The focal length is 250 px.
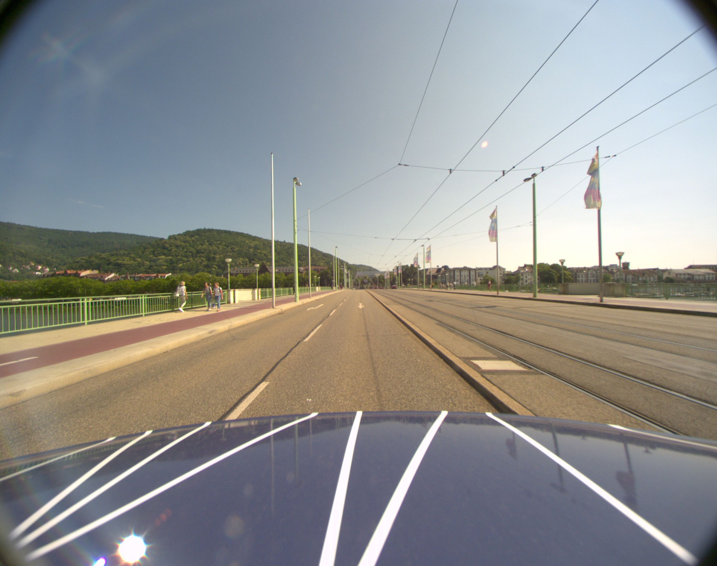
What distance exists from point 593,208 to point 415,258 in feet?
167

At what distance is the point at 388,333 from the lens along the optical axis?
27.5 feet

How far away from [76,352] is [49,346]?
1.50 m

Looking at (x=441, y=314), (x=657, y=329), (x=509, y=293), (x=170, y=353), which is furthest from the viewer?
(x=509, y=293)

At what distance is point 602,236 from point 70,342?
25.6 metres

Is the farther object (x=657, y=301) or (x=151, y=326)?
(x=657, y=301)

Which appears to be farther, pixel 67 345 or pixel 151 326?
pixel 151 326

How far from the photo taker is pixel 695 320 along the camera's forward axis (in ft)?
33.9

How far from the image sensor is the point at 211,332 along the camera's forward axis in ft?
28.2

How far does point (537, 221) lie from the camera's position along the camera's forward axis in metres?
21.9

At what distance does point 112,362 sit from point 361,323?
745 centimetres

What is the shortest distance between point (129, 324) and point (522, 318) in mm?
16401

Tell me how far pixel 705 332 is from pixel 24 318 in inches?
827

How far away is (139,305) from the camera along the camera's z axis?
1157 cm

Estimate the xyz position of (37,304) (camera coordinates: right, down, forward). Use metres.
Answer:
(-10.13, 0.60, 7.90)

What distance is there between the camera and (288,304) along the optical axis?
2023 cm

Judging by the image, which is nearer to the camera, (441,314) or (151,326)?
(151,326)

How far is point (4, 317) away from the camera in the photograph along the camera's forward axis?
280 inches

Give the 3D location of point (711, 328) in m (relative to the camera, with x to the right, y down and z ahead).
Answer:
(11.88, 1.44, 8.51)

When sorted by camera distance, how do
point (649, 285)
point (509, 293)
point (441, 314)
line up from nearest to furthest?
1. point (441, 314)
2. point (649, 285)
3. point (509, 293)

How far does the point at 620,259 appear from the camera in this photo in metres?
19.2

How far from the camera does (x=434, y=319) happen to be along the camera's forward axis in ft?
35.8

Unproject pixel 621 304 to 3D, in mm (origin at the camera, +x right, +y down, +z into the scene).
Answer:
(15665, 1141, 15043)
